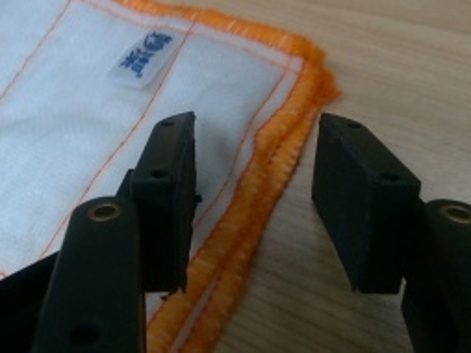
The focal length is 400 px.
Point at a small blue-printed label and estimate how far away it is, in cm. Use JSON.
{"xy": [141, 62], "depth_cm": 12.6}
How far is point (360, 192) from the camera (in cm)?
7.3
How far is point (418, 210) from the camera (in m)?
0.069
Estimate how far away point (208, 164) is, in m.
0.111
